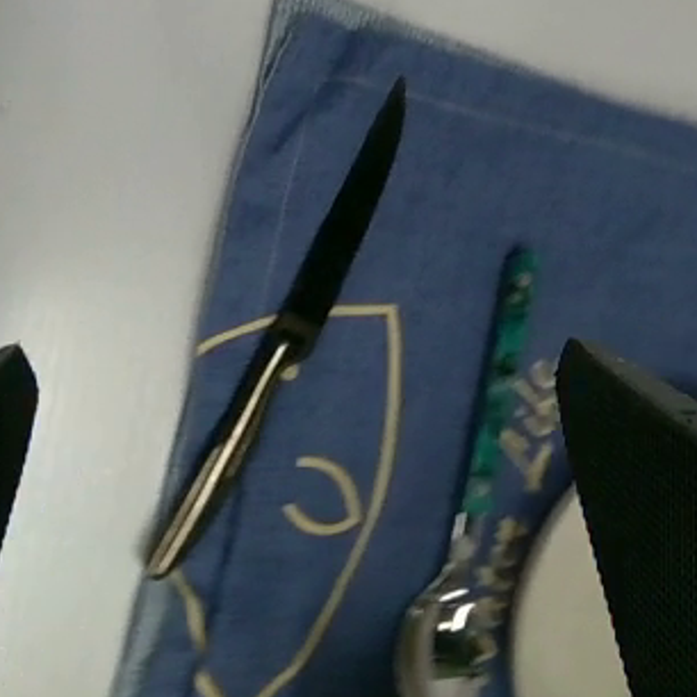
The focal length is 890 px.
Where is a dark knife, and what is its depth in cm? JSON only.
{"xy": [288, 340], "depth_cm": 34.7}
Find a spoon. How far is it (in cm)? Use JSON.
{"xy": [445, 641], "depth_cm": 37.9}
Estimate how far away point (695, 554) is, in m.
0.100
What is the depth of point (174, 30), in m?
0.323
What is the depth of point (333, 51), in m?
0.339
